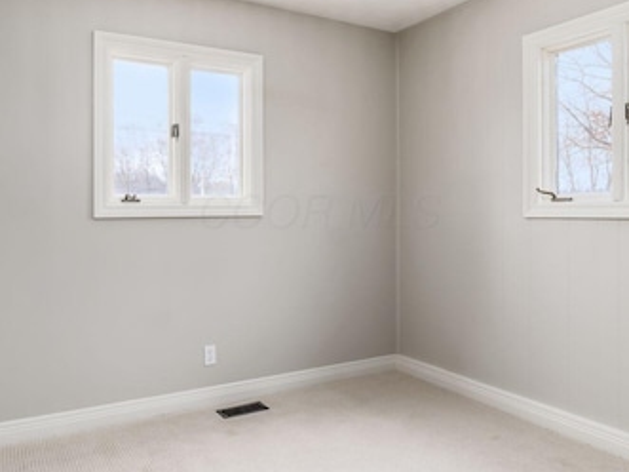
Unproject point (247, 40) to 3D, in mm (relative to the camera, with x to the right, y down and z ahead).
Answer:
(-426, -1253, 3633)

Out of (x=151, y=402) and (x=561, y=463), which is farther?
(x=151, y=402)

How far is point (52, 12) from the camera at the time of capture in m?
3.02

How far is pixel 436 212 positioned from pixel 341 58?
4.19ft

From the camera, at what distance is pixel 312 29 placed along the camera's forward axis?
389cm

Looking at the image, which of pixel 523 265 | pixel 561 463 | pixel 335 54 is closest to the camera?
pixel 561 463

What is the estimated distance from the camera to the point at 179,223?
11.3ft

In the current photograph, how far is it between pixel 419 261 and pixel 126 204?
204 centimetres

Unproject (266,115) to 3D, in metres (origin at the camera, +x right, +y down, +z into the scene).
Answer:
(-0.31, -0.79, 3.72)

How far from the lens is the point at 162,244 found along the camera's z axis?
3.39m

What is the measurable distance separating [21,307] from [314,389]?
6.10 feet

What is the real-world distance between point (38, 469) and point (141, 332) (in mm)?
855

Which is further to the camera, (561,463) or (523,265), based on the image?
(523,265)

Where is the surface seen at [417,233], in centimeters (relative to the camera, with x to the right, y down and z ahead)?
(74, -3, 413)

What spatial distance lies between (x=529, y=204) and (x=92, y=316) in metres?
2.51

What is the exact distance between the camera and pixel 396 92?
168 inches

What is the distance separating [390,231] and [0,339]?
8.52ft

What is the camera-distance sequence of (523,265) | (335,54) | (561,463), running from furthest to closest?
(335,54)
(523,265)
(561,463)

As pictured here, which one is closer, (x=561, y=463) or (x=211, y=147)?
(x=561, y=463)

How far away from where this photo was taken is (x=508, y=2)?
3315mm

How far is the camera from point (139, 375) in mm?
3338

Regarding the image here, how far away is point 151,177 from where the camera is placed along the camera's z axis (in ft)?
11.2

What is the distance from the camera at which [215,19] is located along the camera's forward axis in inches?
138
